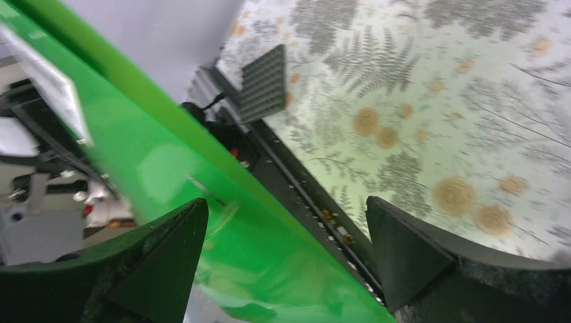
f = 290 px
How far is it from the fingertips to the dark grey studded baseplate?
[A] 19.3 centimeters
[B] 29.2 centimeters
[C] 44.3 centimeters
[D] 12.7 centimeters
C

